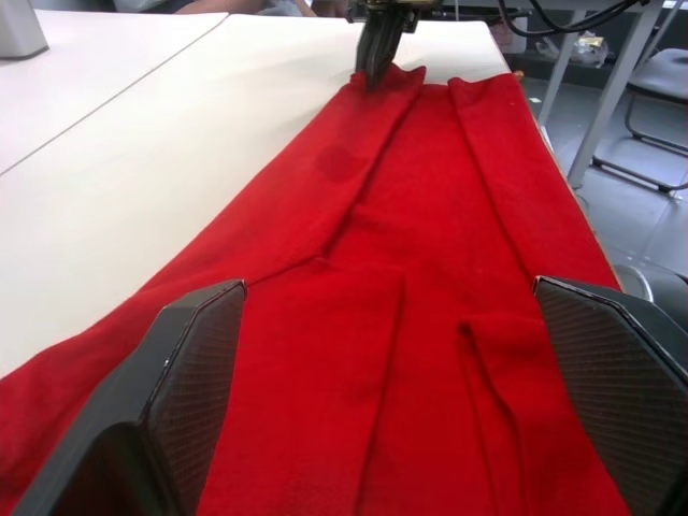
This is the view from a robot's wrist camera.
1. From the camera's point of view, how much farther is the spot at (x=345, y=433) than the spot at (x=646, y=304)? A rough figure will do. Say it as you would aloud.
Eighty-one millimetres
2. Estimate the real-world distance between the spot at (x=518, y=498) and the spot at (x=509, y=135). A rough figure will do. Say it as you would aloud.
Two hundred fifty-eight millimetres
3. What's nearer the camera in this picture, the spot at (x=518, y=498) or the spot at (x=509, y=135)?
The spot at (x=518, y=498)
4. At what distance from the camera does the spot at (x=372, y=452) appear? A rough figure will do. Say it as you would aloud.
One hundred fifty-two millimetres
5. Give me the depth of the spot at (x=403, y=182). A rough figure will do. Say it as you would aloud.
Two hundred eighty-seven millimetres
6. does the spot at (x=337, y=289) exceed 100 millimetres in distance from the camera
Yep
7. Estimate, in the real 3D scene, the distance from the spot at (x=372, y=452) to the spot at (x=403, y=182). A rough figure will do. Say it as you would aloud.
One hundred eighty-four millimetres
